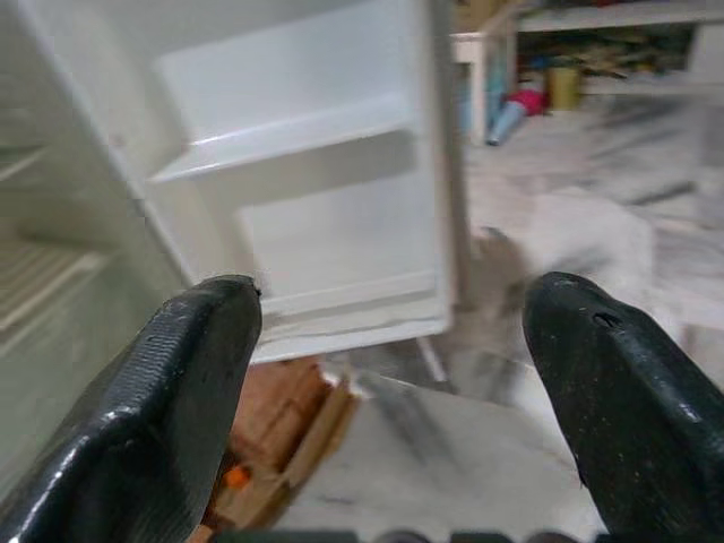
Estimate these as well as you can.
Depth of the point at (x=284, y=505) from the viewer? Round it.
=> 86 centimetres
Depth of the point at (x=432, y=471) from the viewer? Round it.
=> 86 centimetres
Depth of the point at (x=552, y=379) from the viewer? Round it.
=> 9 centimetres
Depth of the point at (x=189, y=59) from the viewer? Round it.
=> 53 centimetres
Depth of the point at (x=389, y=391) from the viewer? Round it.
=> 100 centimetres
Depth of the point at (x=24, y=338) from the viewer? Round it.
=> 64 centimetres
